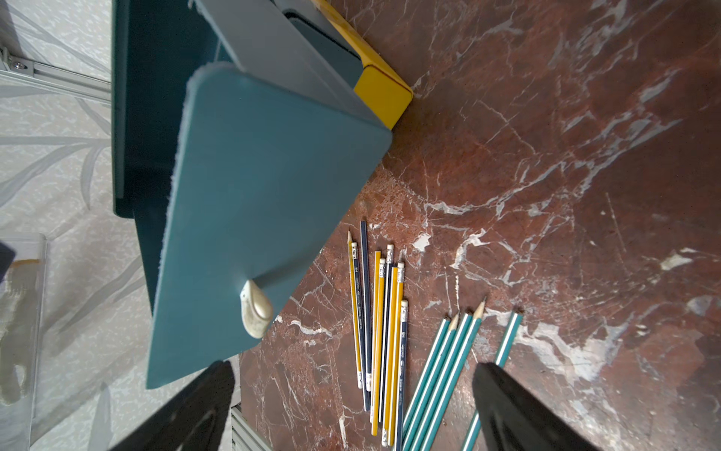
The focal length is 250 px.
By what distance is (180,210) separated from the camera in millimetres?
73

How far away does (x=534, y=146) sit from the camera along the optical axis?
18.8 centimetres

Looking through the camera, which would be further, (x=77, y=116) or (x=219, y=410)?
(x=77, y=116)

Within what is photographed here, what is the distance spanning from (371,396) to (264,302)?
0.25 metres

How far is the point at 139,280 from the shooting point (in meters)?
0.57

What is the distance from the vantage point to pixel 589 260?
0.17 meters

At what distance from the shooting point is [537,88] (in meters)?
0.19

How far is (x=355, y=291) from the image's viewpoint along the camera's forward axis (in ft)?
1.04

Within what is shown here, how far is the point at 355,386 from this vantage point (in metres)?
0.33

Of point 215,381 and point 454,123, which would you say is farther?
point 454,123

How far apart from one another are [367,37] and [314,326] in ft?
1.24

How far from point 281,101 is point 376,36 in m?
0.30

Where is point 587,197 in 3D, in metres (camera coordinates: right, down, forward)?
(0.155, -0.018, 0.167)

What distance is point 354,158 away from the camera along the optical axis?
0.304 ft

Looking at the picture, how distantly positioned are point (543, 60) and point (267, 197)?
220 millimetres

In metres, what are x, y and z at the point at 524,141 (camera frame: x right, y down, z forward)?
(0.131, -0.060, 0.193)

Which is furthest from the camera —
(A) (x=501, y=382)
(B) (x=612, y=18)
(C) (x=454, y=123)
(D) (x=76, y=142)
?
(D) (x=76, y=142)
